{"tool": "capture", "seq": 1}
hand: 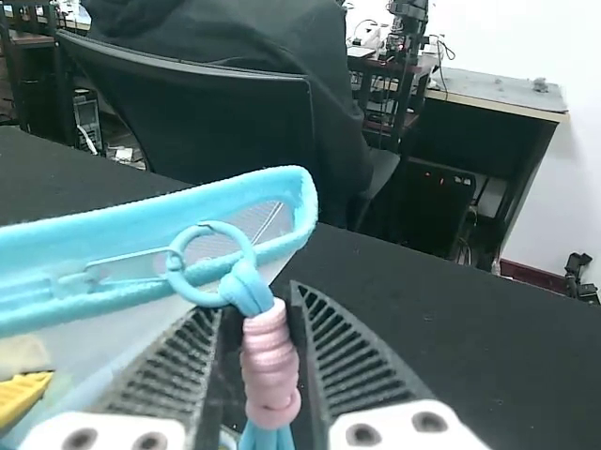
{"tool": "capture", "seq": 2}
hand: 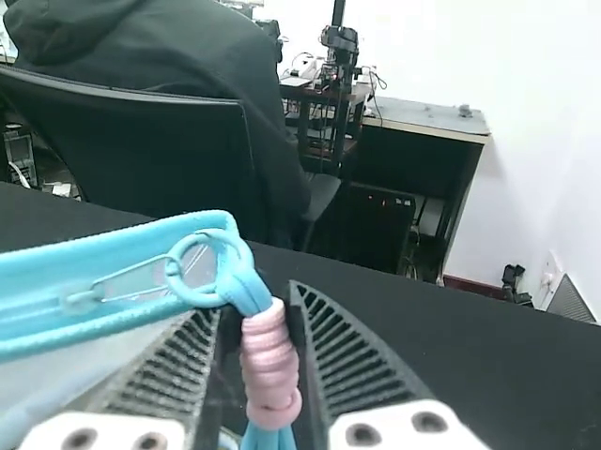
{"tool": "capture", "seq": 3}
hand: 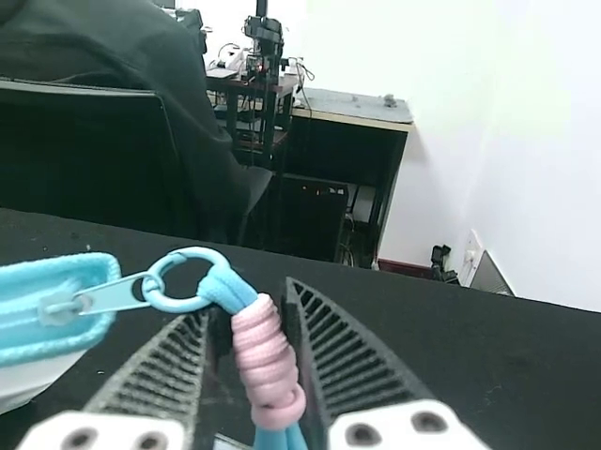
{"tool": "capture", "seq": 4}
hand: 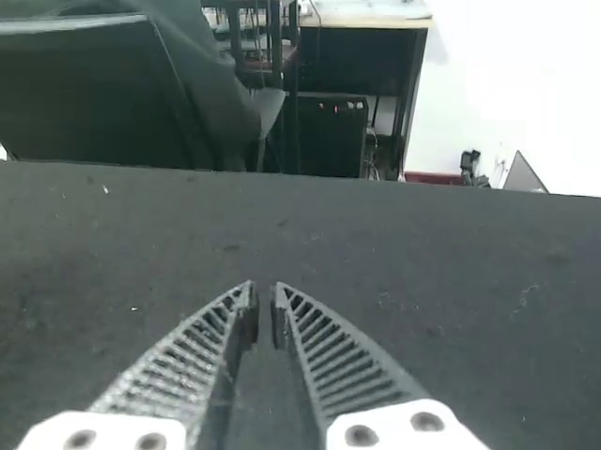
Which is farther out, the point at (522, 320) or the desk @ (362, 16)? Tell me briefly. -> the desk @ (362, 16)
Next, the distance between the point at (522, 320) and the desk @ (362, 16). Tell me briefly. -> They're about 1163 mm apart.
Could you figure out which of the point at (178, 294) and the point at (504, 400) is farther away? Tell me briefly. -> The point at (178, 294).
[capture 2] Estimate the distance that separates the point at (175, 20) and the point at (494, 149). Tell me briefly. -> Straight line: 1298 mm.
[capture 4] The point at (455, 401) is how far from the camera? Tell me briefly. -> 236 mm from the camera.
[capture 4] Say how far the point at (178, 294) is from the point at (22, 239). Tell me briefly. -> 165 mm
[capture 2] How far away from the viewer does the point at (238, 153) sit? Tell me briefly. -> I'd say 628 mm.
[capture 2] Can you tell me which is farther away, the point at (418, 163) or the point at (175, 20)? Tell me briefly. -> The point at (418, 163) lies farther out.
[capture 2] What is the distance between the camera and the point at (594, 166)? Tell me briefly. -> I'd say 1261 mm.
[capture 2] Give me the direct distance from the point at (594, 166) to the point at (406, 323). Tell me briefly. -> ~1223 mm
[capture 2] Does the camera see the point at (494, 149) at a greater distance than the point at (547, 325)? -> Yes.
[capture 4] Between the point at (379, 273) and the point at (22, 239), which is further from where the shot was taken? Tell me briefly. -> The point at (22, 239) is further.
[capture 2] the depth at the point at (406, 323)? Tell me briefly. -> Looks like 365 mm.
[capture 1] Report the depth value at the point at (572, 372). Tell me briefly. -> Around 314 mm.
